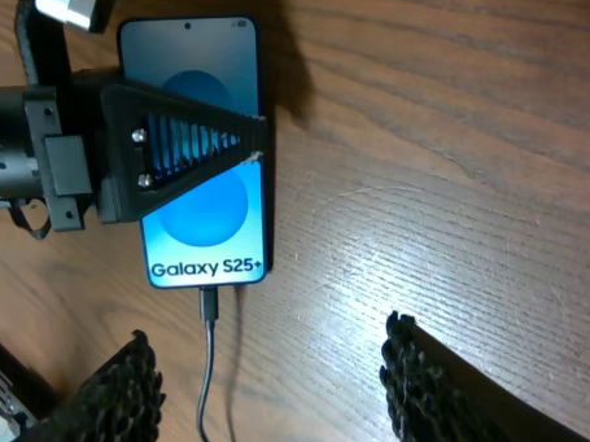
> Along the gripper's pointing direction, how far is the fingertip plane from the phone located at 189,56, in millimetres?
159 mm
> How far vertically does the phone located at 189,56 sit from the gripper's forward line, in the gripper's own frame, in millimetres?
54 mm up
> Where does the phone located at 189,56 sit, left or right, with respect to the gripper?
Left
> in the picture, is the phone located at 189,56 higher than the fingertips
Yes
